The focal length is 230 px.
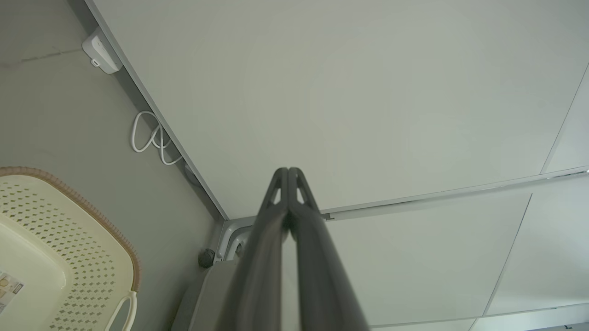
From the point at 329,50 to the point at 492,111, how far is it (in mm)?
509

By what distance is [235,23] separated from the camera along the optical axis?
1.744 feet

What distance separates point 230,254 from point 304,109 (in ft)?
2.226

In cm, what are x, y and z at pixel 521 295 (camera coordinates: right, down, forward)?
(124.9, 76.0, 115.1)

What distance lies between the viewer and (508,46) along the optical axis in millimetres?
532

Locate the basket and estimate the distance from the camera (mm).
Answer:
(51,220), 355 mm

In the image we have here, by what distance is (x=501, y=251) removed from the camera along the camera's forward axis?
3.119 ft

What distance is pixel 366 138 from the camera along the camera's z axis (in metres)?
0.699

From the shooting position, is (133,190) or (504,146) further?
(504,146)

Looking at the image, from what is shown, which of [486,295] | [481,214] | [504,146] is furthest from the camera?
[486,295]

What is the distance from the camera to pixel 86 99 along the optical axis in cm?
53.2

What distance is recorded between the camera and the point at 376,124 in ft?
2.204

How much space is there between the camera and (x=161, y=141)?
0.744m

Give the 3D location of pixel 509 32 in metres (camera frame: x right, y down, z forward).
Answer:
(0.522, -0.306, 0.515)

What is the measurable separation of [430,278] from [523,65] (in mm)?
1008

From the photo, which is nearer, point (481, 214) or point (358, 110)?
point (358, 110)

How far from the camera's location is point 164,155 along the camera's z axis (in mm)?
756

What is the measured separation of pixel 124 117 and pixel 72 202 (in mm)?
375
